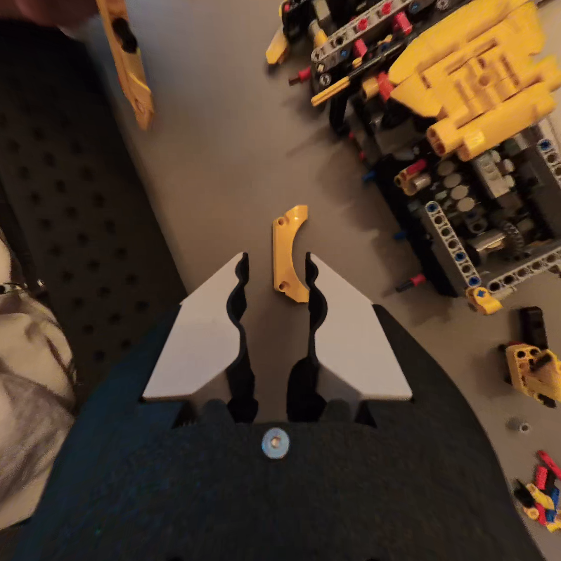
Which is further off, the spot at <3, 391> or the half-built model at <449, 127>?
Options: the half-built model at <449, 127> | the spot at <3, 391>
the spot at <3, 391>
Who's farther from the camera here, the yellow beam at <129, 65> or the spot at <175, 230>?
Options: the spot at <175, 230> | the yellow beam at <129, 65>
the spot at <175, 230>
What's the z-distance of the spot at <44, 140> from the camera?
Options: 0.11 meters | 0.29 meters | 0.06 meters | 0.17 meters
0.17 meters
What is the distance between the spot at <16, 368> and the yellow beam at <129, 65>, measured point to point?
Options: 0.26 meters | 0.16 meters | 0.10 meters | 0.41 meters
0.26 meters
